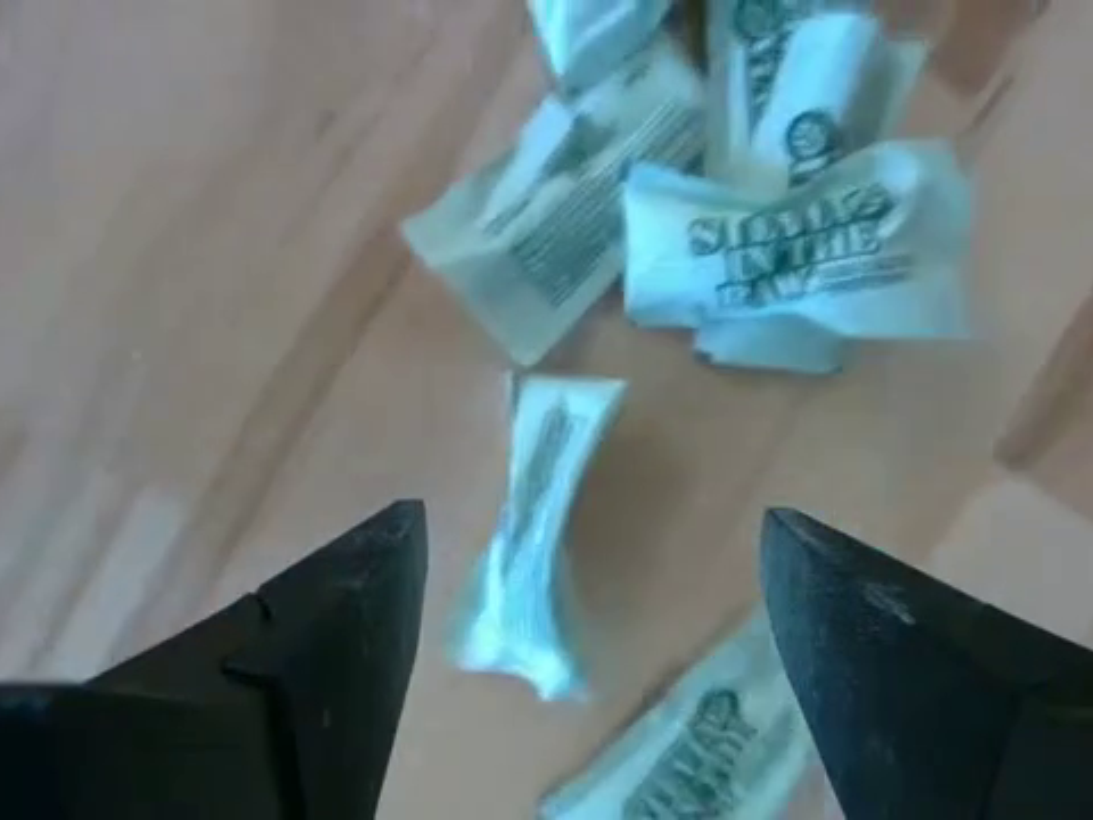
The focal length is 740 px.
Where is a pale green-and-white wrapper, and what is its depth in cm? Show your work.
Position in the image: (511, 629)
Opposite edges: (518, 674), (555, 376)
Apparent size = sqrt((555 - 518)^2 + (674 - 376)^2) = 300 px
True size: about 5.5 cm
Distance = focal length * true size / apparent size = 740 * 5.5 / 300 = 13.6 cm
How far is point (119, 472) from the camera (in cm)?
13.4
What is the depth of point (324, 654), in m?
0.068
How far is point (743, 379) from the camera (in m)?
0.145
